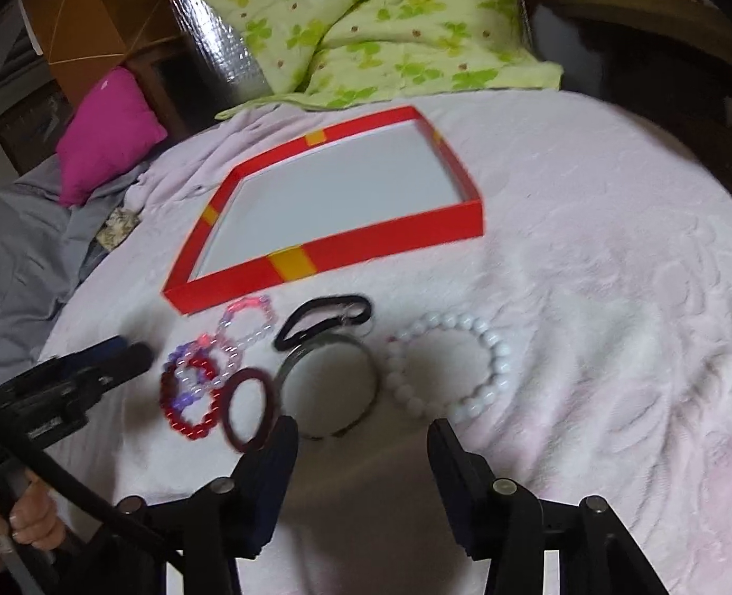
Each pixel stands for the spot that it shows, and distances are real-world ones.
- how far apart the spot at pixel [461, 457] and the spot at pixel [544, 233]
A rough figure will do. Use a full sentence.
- The spot at pixel [544, 233] lies at a distance from the spot at pixel [461, 457] of about 0.19 meters.
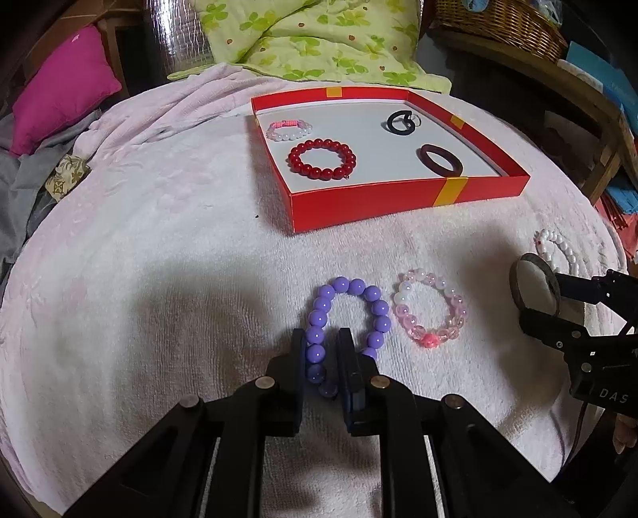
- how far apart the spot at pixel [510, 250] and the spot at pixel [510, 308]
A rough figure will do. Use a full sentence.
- The spot at pixel [510, 308] lies at a distance from the spot at pixel [510, 250] of about 0.06 meters.
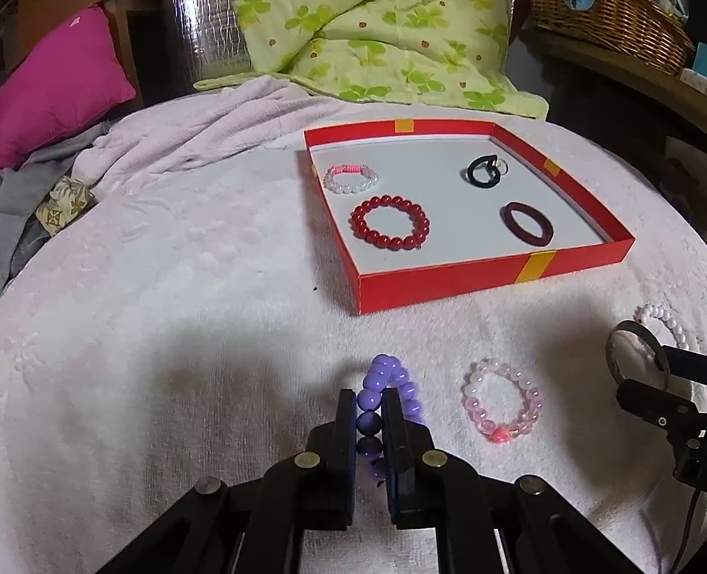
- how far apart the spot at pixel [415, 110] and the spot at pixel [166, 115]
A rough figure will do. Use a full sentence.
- The spot at pixel [166, 115] lies at a distance from the spot at pixel [415, 110] of about 0.45 meters.
